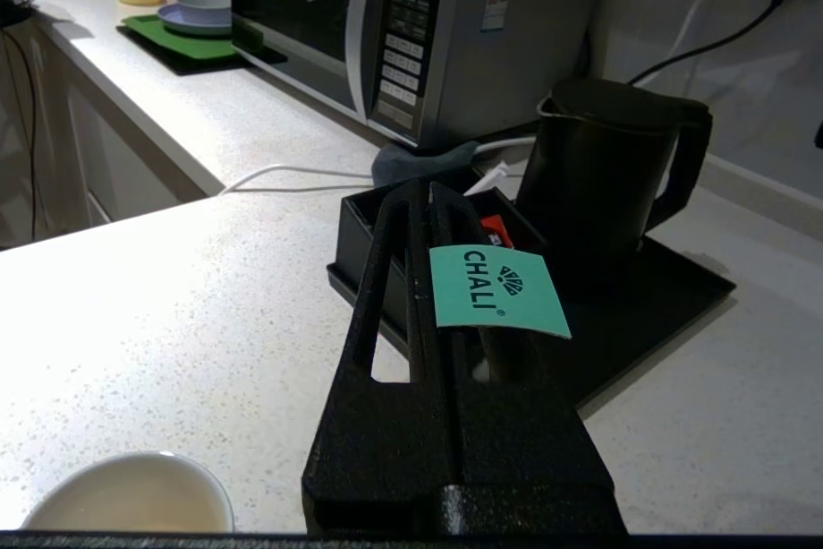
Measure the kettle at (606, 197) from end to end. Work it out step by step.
Physical size ≈ 19.2 cm
Endpoints: (584, 287), (633, 87)
Apparent size = sqrt((633 - 584)^2 + (287 - 87)^2) = 206 px
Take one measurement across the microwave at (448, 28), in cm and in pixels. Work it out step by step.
Physical size ≈ 54.4 cm
Endpoints: (233, 16), (583, 37)
Apparent size = sqrt((583 - 233)^2 + (37 - 16)^2) = 351 px
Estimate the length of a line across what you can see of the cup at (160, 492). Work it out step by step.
Physical size ≈ 7.6 cm
Endpoints: (51, 492), (224, 492)
Apparent size = 224 - 51 = 173 px
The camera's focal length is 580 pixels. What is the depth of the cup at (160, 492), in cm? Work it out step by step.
Depth = focal length * physical size / apparent size = 580 * 7.6 / 173 = 25.5 cm
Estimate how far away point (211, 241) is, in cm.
58.0
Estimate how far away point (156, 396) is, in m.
0.420
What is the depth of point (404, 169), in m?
0.675
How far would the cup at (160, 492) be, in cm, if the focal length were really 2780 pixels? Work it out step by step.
Depth = focal length * physical size / apparent size = 2780 * 7.6 / 173 = 122.1 cm
